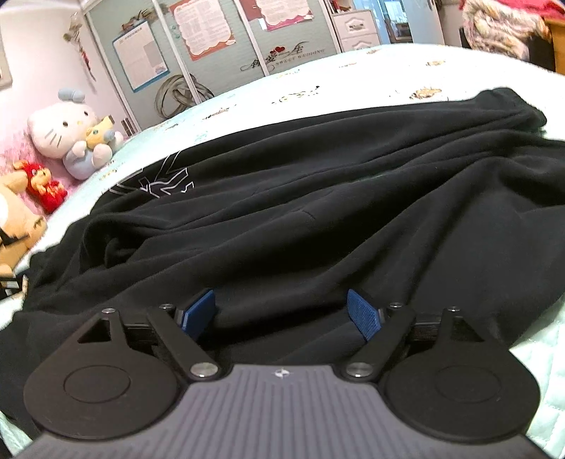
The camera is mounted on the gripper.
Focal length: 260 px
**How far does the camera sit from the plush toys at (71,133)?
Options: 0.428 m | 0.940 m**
0.940 m

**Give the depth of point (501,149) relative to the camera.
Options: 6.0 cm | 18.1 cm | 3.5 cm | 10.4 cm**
18.1 cm

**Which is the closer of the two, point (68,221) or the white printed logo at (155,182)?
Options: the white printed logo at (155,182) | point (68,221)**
the white printed logo at (155,182)

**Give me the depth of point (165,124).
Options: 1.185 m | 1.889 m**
1.185 m

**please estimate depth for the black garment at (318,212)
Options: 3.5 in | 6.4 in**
6.4 in

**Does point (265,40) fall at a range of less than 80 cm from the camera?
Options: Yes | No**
No

